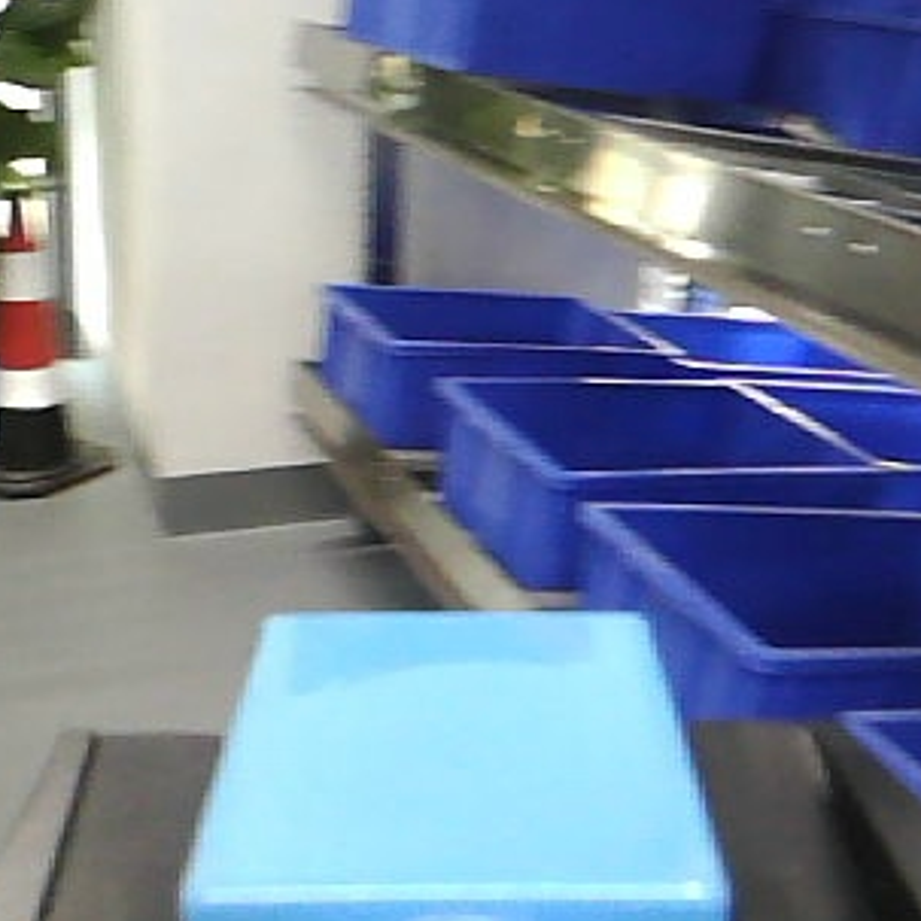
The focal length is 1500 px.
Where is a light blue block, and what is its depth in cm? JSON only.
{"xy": [454, 904], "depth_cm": 8.2}
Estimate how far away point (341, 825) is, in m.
0.088
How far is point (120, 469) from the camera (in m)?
2.897
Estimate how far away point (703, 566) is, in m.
1.564
